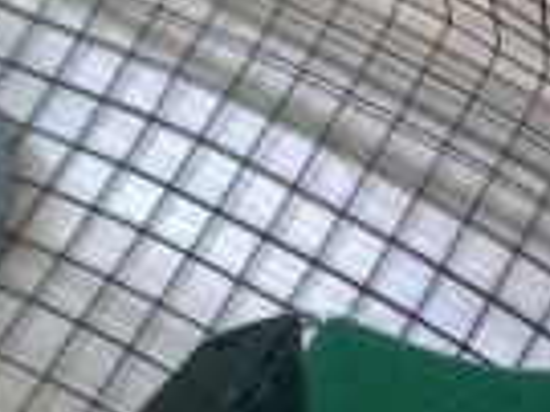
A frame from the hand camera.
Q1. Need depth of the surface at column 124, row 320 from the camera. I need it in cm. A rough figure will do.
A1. 21 cm.

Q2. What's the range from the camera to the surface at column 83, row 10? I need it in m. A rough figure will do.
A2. 0.24 m.

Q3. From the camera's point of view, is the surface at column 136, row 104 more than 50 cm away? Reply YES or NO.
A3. NO.

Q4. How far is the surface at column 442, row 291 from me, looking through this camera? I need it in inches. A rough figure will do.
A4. 8 in.

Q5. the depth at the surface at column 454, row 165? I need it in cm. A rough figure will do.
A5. 21 cm.

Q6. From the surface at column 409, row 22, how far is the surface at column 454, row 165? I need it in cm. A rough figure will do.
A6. 4 cm.

